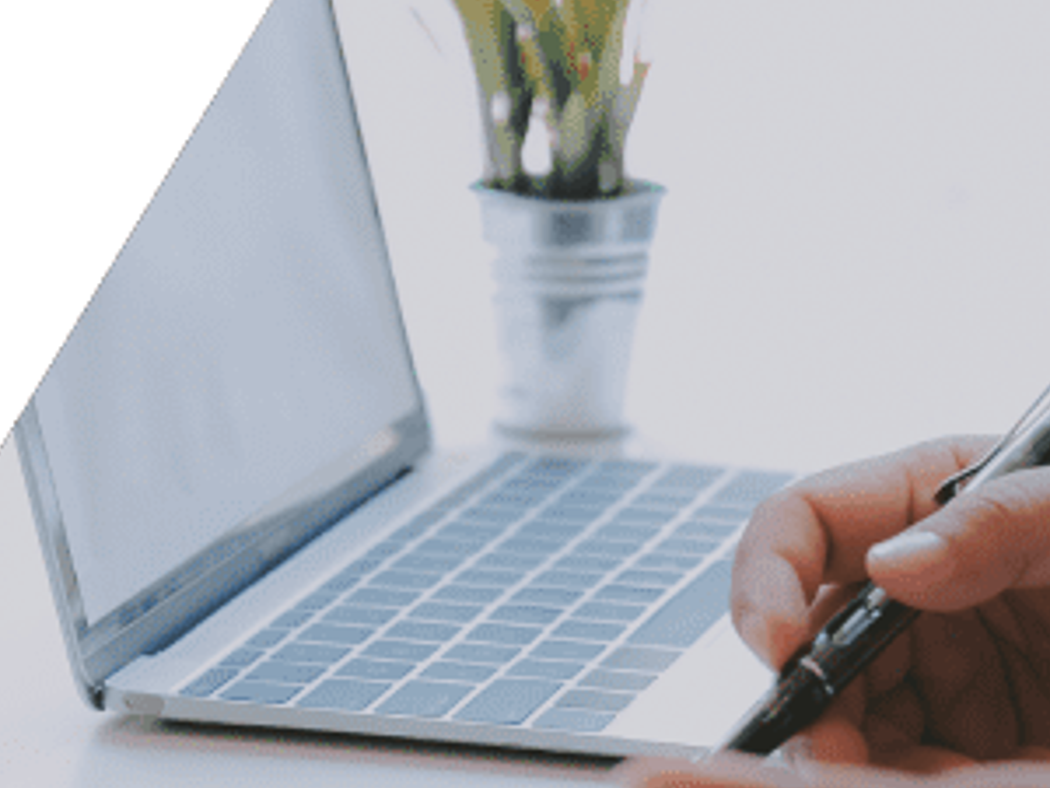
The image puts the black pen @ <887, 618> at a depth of 99.1 cm.
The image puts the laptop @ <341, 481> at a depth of 108.9 cm.
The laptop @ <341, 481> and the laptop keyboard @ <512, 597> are 7.1 cm apart.
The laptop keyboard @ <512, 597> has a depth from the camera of 105.4 cm.
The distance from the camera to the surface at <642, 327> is 109.0 cm.
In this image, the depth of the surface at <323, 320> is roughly 109.2 cm.
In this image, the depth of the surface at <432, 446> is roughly 110.2 cm.
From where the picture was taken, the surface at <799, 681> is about 98.9 cm away.
